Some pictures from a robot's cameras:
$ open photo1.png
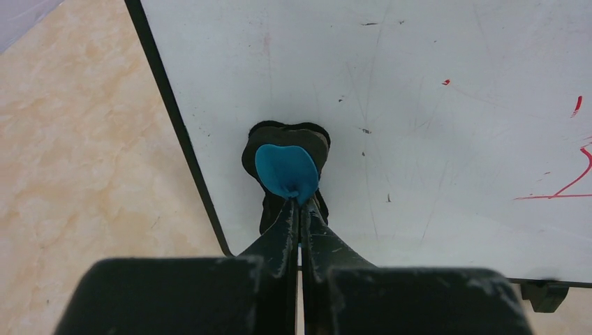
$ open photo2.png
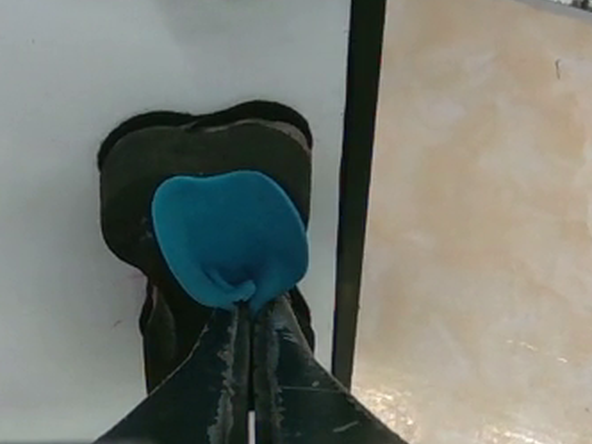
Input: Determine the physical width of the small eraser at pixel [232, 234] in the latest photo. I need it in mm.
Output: 23
